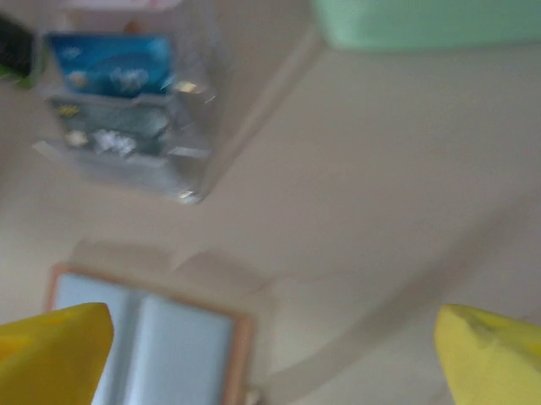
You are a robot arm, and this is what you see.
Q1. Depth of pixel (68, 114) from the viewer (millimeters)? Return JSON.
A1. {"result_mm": 209}

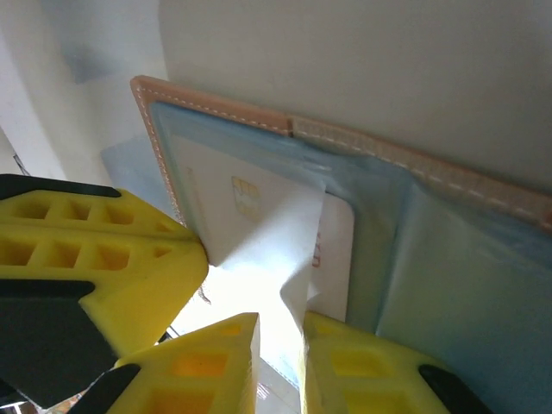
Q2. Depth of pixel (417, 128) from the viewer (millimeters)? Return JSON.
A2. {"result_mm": 53}

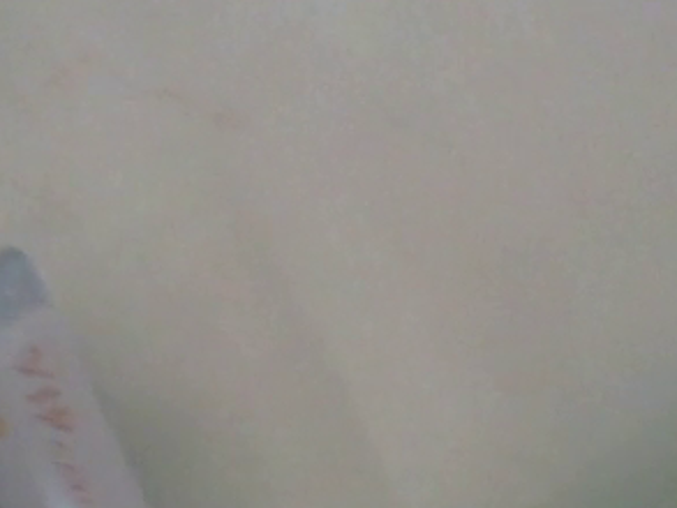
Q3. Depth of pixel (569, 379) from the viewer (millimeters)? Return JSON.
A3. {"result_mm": 239}

